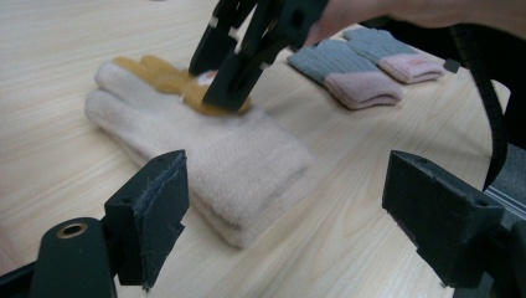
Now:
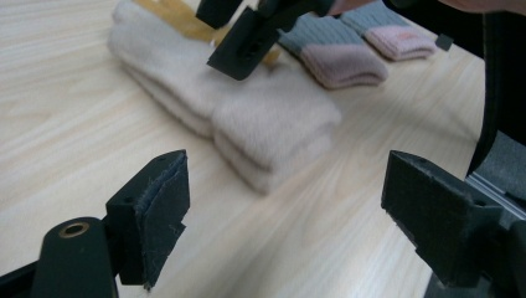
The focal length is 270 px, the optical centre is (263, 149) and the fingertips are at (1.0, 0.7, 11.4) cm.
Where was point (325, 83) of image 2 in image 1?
[349, 105]
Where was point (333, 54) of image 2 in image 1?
[353, 80]
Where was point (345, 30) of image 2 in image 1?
[361, 60]
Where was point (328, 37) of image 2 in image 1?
[346, 67]
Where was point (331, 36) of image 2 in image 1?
[349, 66]
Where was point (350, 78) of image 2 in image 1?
[370, 100]
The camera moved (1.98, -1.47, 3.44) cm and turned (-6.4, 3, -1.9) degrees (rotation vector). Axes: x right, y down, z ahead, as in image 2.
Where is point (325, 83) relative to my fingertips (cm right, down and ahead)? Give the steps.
Match in image 1: (349, 105)
Lens distortion: small, but the parallax is too slight for a reliable depth
Depth ≈ 23.7 cm
Right of the camera = (x - centre x) × depth / focal length = (325 - 263) × 23.7 / 270 = 5.4 cm
Down from the camera = (y - centre y) × depth / focal length = (83 - 149) × 23.7 / 270 = -5.8 cm
Offset = (right, down, depth) - fingertips = (5.4, -5.8, 23.7) - (1.0, 0.7, 11.4) = (4.4, -6.5, 12.3) cm
Would closing now pinch that exact spot? no
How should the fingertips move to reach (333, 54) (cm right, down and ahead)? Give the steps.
Match in image 1: (353, 80)
Lens distortion: small
Without the rotation = (353, 80) rotated by (6.4, -3, 1.9) degrees = (343, 51)
Disparity in x = 343 - 333 = 10 px
Pixels from centre = 343 - 263 = 80 px
Depth = (focal length × move right - pixels from centre × move ahead) / disparity = (270 × 1.98 - 80 × 3.44) / 10 = (534.6 - 275.2) / 10 = 259.4 / 10 = 25.9 cm
Right of the camera = (x - centre x) × depth / focal length = (333 - 263) × 25.9 / 270 = 6.7 cm
Down from the camera = (y - centre y) × depth / focal length = (54 - 149) × 25.9 / 270 = -9.1 cm
Offset = (right, down, depth) - fingertips = (6.7, -9.1, 25.9) - (1.0, 0.7, 11.4) = (5.7, -9.8, 14.5) cm
Would closing now pinch that exact spot? no
